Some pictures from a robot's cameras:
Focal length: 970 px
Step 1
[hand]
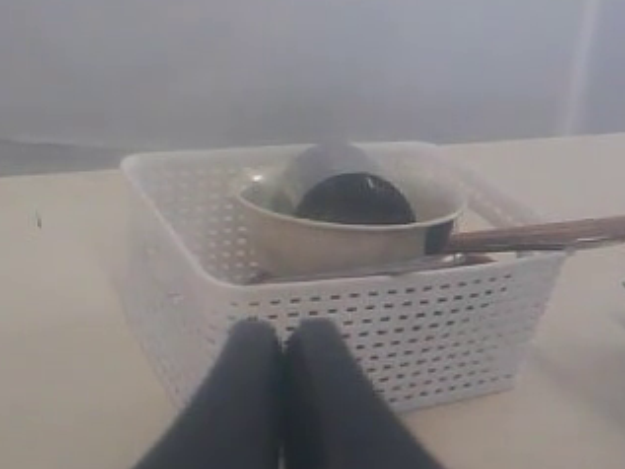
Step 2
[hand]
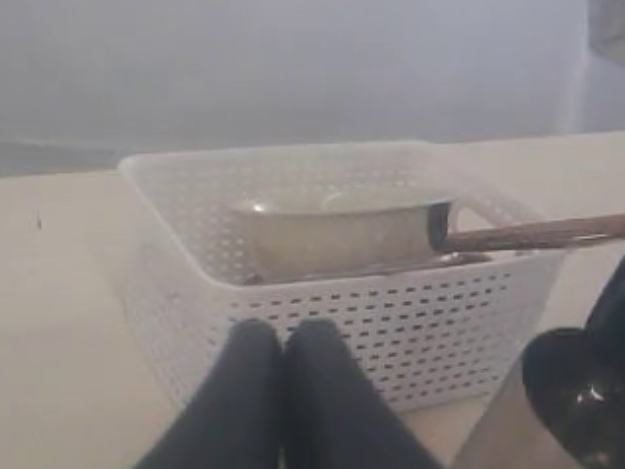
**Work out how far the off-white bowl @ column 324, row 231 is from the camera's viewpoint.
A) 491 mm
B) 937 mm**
A) 491 mm

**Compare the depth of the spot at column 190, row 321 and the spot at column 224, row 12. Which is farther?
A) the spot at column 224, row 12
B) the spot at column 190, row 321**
A) the spot at column 224, row 12

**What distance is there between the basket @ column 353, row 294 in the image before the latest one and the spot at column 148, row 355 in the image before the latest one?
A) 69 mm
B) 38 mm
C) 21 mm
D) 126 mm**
D) 126 mm

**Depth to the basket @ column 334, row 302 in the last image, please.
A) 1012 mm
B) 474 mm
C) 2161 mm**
B) 474 mm

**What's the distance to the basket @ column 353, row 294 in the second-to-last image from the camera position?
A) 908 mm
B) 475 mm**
B) 475 mm

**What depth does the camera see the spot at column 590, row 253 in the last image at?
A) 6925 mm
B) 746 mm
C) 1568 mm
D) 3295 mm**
B) 746 mm

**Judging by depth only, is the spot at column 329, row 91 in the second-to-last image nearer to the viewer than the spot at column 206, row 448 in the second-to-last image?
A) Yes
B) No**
B) No

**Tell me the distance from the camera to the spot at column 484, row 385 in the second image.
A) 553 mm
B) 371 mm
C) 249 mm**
A) 553 mm

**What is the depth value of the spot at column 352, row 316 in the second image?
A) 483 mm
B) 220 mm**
A) 483 mm

